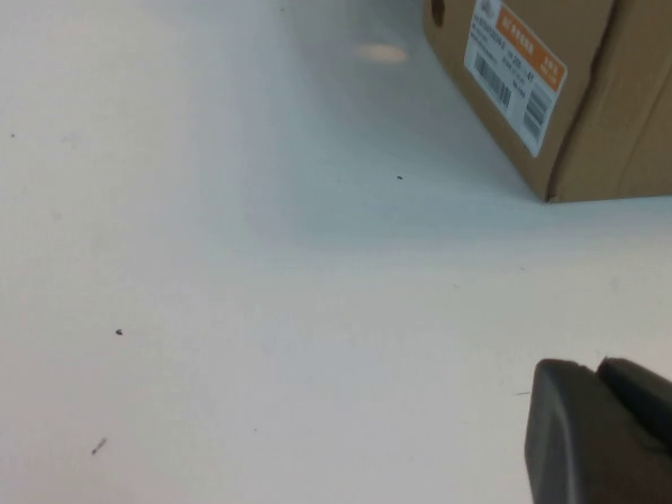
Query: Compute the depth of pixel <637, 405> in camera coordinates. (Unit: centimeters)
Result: 9.3 cm
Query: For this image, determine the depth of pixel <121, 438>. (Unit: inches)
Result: 9.9 in
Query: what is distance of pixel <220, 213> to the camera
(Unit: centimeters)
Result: 35.7 cm
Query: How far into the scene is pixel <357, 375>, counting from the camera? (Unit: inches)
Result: 11.0 in
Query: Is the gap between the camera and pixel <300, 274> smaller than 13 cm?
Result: no
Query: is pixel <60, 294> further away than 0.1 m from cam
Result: yes
